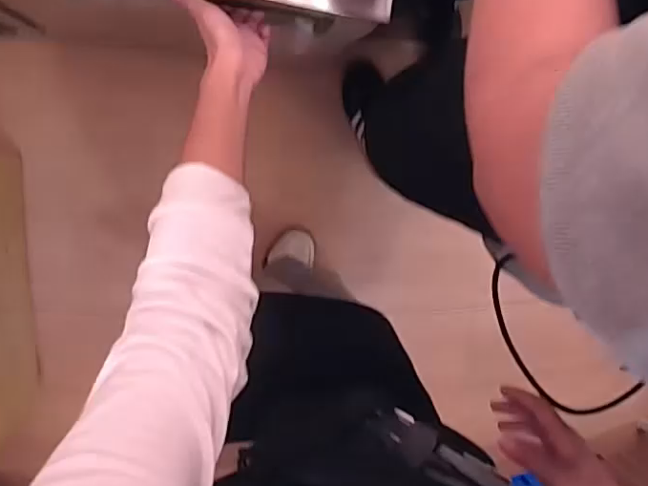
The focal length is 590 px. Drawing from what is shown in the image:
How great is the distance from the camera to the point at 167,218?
38.4 cm

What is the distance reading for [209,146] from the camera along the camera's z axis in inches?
17.67

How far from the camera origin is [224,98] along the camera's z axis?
18.97 inches

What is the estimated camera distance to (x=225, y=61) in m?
0.499

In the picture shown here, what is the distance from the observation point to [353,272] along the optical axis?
127.7 centimetres

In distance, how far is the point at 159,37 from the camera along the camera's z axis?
1019 millimetres

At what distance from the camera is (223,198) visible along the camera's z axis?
40.7cm

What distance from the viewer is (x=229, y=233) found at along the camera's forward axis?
397 millimetres
